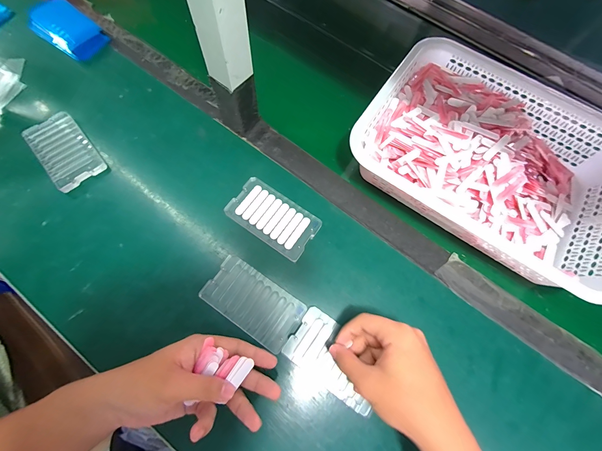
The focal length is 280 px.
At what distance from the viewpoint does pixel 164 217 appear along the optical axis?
39.1cm

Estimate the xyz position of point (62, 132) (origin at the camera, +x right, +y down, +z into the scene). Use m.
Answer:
(-0.357, -0.140, 0.418)

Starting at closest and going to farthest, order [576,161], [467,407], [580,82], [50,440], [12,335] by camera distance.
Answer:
[50,440], [467,407], [576,161], [580,82], [12,335]

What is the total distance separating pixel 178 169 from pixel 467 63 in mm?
466

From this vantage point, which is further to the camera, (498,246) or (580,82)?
(580,82)

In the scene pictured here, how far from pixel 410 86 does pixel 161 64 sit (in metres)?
0.414

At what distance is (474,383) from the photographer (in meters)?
0.343

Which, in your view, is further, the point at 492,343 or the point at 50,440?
the point at 492,343

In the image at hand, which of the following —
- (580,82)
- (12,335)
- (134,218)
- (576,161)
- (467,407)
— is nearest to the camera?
(467,407)

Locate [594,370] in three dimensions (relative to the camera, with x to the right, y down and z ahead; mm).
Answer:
(369, 182, 350)

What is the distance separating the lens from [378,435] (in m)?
0.315

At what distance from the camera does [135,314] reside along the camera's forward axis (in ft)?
1.152

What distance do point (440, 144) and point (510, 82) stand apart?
162 millimetres

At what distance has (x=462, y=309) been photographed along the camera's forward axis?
36.8 cm

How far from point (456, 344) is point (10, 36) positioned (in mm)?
866

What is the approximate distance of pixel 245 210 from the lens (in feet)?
1.267

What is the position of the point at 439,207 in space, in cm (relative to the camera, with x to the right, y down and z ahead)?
(18.1, -2.4, 36.6)

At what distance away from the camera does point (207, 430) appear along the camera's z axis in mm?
257

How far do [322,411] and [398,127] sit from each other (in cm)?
38.7

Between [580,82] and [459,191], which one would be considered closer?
[459,191]

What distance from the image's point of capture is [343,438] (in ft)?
1.031

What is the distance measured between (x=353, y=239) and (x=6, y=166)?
0.510m

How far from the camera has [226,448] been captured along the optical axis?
1.003ft
